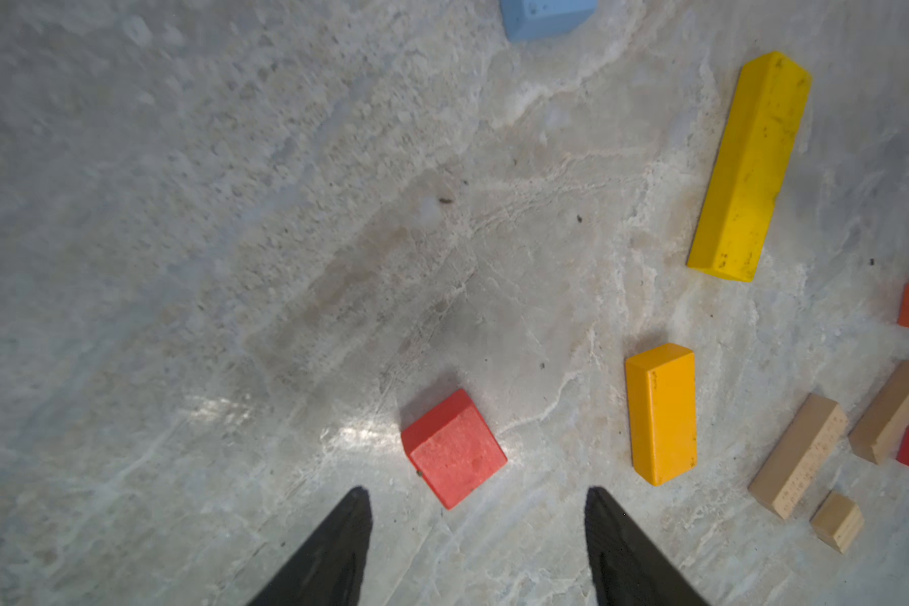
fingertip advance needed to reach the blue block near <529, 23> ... 74 mm
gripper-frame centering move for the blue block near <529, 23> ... right 16 mm, then up 115 mm
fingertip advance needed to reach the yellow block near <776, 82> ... 111 mm
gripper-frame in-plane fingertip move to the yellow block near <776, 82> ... right 129 mm, then up 103 mm
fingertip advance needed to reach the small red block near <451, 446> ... 28 mm
